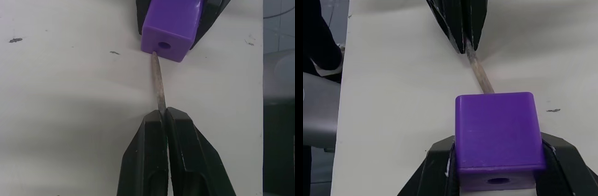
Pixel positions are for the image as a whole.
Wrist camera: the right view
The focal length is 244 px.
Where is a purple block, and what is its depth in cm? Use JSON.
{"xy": [498, 122], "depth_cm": 8.3}
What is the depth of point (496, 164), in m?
0.08
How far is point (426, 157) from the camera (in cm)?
7.4
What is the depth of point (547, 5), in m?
0.14
